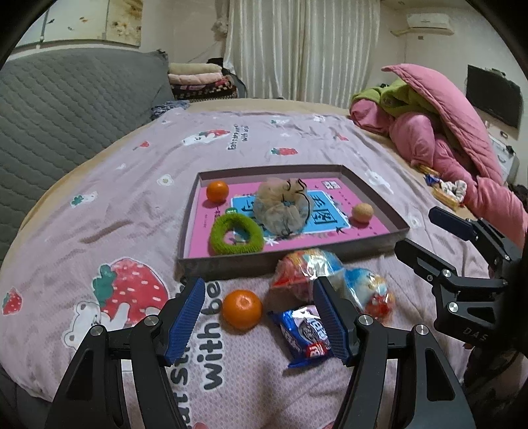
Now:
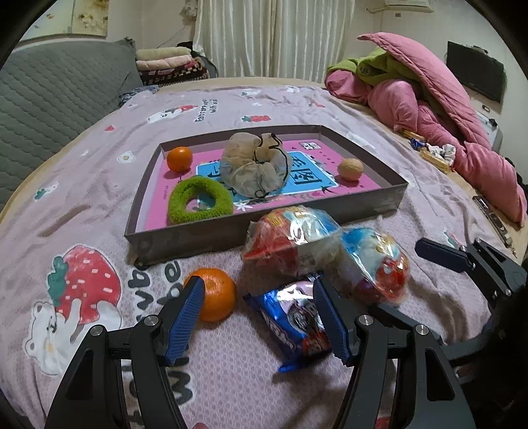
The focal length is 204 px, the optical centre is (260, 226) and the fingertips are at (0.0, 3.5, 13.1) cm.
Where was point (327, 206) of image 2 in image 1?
[338, 248]
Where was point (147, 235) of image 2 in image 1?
[194, 260]
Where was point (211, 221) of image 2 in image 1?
[247, 255]
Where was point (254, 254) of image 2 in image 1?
[279, 284]
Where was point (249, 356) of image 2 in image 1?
[267, 356]
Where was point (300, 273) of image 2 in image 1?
[310, 300]
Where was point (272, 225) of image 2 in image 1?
[294, 264]
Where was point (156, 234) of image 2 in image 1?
[201, 259]
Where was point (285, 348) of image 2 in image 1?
[294, 351]
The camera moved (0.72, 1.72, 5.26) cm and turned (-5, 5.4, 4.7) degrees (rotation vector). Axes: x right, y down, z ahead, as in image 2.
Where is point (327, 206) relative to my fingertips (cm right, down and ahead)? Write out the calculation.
In image 1: (338, 248)
Lens distortion: too large to triangulate
Estimated depth ≈ 17.6 cm
Right of the camera ≈ 6.0 cm
Down from the camera ≈ -1.8 cm
From the fingertips = (right, down, depth) − fingertips = (6.0, -1.8, 17.6) − (0.0, 3.5, 13.1) = (6.0, -5.3, 4.5) cm
Between the fingers? no
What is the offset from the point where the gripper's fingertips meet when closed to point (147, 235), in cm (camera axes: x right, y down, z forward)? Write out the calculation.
In image 1: (194, 260)
Lens distortion: too large to triangulate
Estimated depth ≈ 14.2 cm
Right of the camera ≈ -8.9 cm
Down from the camera ≈ 0.7 cm
From the fingertips = (right, down, depth) − fingertips = (-8.9, 0.7, 14.2) − (0.0, 3.5, 13.1) = (-8.9, -2.8, 1.1) cm
Between the fingers? no
